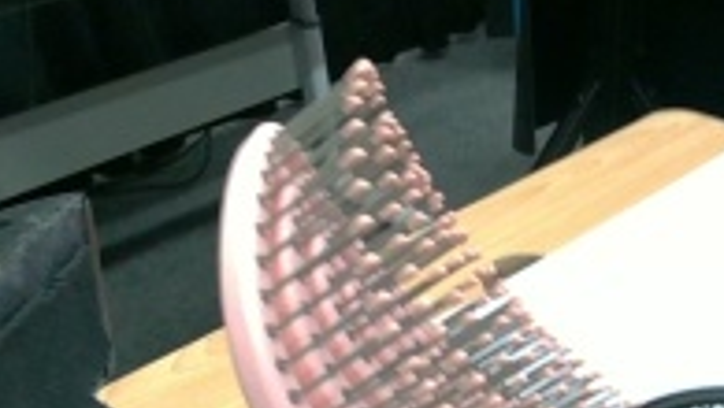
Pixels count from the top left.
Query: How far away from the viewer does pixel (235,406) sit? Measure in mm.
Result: It's roughly 383 millimeters from the lens.
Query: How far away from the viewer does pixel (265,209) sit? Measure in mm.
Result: It's roughly 121 millimeters from the lens.
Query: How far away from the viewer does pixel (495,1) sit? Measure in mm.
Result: It's roughly 2489 millimeters from the lens.
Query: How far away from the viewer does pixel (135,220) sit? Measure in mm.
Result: It's roughly 1948 millimeters from the lens.
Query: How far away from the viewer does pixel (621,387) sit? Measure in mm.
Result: It's roughly 350 millimeters from the lens.
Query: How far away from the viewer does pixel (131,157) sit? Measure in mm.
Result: It's roughly 2061 millimeters from the lens.
